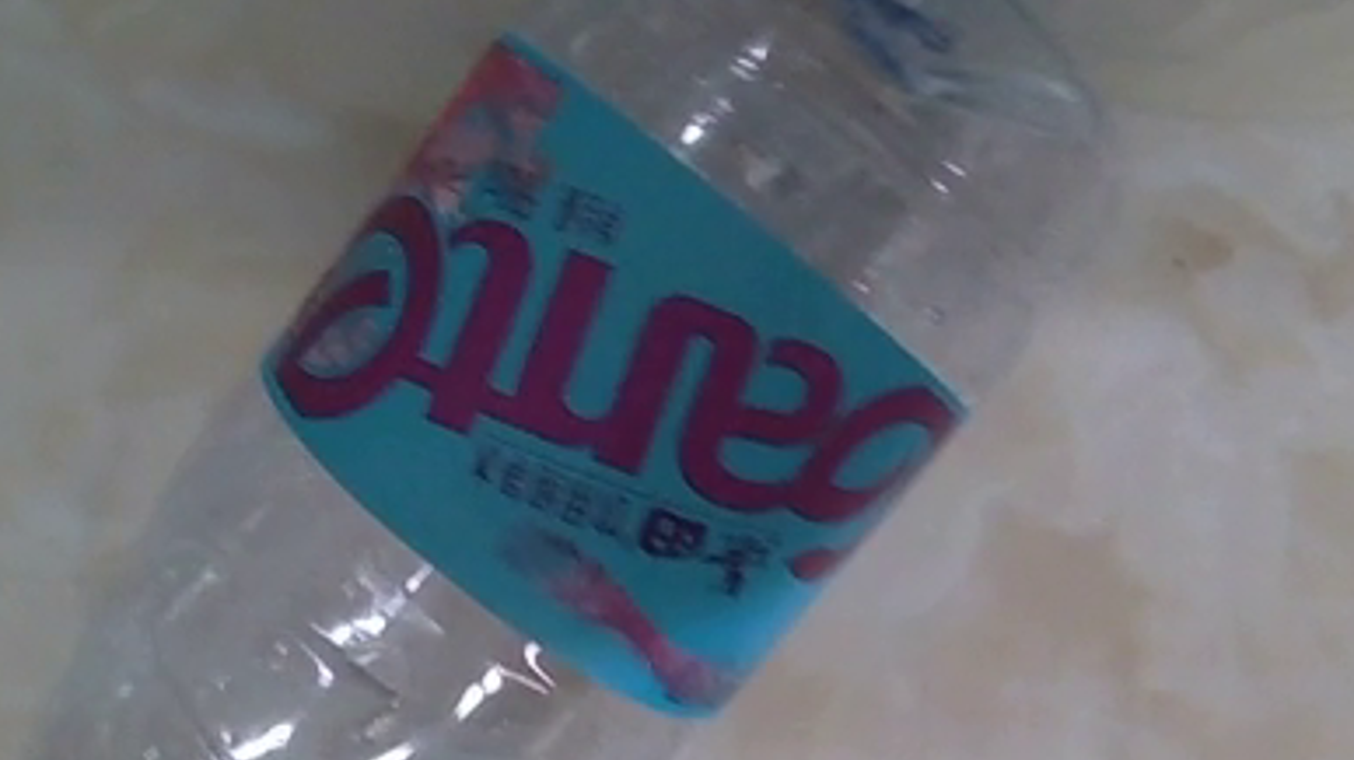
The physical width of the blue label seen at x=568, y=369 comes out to 6.3 cm.
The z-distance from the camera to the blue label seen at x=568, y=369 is 13.8 cm.
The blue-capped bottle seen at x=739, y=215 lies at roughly 13.7 cm from the camera.
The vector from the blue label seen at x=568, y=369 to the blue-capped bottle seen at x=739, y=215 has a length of 2.3 cm.
